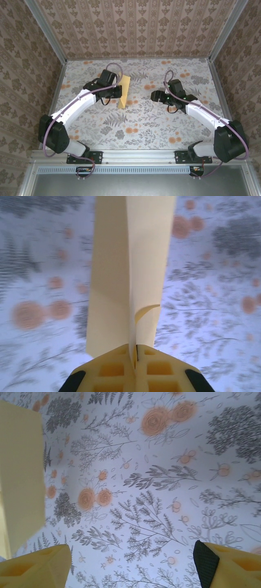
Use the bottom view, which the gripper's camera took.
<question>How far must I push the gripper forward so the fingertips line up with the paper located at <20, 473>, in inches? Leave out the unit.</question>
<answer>5.2</answer>
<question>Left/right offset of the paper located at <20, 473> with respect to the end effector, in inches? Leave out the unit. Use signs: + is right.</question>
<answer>-5.9</answer>
